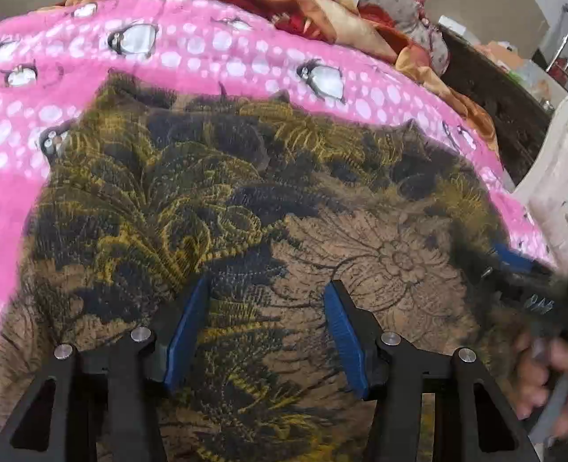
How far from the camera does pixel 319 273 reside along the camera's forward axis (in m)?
0.127

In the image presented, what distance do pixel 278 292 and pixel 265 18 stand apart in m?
0.342

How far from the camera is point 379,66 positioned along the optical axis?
11.99 inches

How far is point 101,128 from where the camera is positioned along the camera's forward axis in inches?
4.74

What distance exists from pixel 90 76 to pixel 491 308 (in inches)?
14.60

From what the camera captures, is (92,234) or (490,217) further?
(490,217)

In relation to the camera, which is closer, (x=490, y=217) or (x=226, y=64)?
(x=226, y=64)

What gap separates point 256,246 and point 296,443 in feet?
0.290

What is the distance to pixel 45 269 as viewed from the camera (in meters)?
0.075

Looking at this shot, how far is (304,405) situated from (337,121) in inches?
8.18

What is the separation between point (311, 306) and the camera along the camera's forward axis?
4.60 inches

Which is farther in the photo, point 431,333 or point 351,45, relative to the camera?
point 351,45

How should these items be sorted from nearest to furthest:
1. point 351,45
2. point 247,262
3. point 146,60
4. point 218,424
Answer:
1. point 218,424
2. point 247,262
3. point 146,60
4. point 351,45

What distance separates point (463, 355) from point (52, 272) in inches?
5.81

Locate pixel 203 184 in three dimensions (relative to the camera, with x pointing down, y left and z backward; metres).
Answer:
(-0.023, 0.040, -0.131)

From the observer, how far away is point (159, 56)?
18.6 centimetres

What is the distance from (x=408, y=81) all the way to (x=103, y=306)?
421 mm

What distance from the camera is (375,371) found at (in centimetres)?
6.8

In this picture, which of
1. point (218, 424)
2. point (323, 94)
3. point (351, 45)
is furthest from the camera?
point (351, 45)

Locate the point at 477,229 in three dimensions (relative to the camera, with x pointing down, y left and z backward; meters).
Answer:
(0.000, -0.199, -0.229)

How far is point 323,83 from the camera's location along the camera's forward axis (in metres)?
0.237

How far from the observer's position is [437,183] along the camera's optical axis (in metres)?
0.235

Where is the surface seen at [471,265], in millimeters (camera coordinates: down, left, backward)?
(26, -139, -167)
